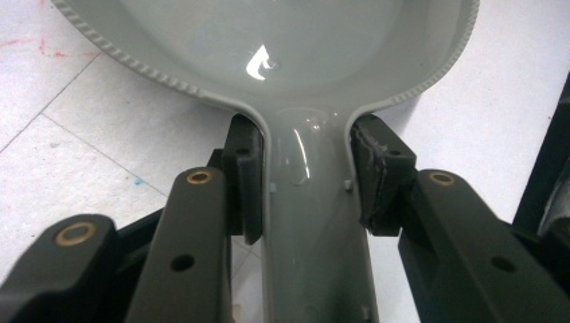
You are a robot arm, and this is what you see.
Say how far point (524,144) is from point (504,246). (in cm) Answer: It's about 13.8 cm.
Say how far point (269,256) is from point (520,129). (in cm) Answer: It's about 16.1 cm.
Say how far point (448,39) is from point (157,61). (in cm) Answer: It's about 11.1 cm.
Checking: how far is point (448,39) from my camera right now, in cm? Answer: 11.7 cm.
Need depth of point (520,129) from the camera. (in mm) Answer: Around 160 mm.
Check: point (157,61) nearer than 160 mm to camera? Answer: Yes
